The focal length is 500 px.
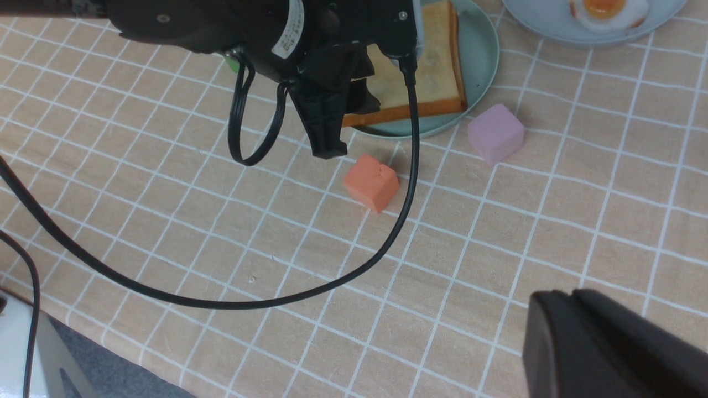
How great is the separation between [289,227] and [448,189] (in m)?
0.158

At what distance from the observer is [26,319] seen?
1.691 ft

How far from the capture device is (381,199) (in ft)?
1.516

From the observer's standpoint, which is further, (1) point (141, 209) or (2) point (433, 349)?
(1) point (141, 209)

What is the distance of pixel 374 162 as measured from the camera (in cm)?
45.8

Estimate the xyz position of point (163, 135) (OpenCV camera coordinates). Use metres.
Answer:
(-0.229, -0.083, 0.574)

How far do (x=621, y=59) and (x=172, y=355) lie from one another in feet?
1.672

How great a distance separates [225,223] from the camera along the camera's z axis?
509 millimetres

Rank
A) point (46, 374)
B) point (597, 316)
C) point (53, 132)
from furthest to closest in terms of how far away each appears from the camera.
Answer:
point (53, 132)
point (46, 374)
point (597, 316)

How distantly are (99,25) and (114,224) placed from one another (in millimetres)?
309

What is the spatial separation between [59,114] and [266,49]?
452 millimetres

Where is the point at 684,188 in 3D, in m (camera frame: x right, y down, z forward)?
(0.270, -0.017, 0.425)

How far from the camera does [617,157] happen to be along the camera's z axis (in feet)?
1.470

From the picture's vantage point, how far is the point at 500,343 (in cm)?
40.7

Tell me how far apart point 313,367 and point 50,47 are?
577 mm

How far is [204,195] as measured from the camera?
1.733 ft

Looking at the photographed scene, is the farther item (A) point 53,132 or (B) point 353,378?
(A) point 53,132

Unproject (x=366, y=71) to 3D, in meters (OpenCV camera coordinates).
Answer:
(0.002, -0.110, 0.400)

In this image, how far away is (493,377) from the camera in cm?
39.9

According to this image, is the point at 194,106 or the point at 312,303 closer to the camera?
the point at 312,303

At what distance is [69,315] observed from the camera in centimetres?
50.6

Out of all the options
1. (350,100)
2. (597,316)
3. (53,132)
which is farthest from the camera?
(53,132)

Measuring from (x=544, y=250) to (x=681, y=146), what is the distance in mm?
153
